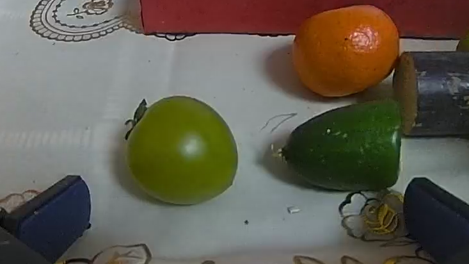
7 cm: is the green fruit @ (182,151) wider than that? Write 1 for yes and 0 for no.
0
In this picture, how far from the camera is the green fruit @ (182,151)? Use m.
about 0.141 m
